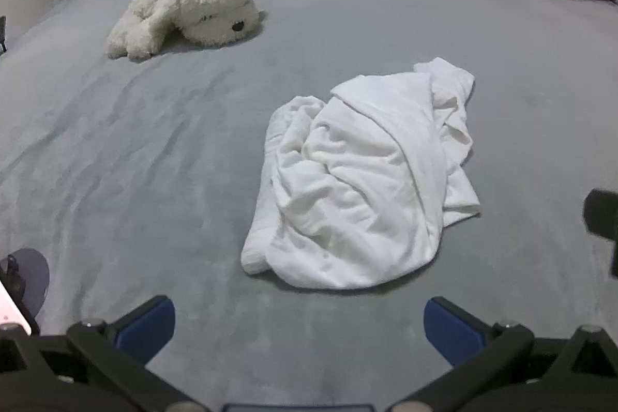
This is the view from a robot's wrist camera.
depth of the grey bed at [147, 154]:
34.5 centimetres
the crumpled white garment breadth:
15.0 centimetres
nearest to cam (the crumpled white garment|the white plush dog):
the crumpled white garment
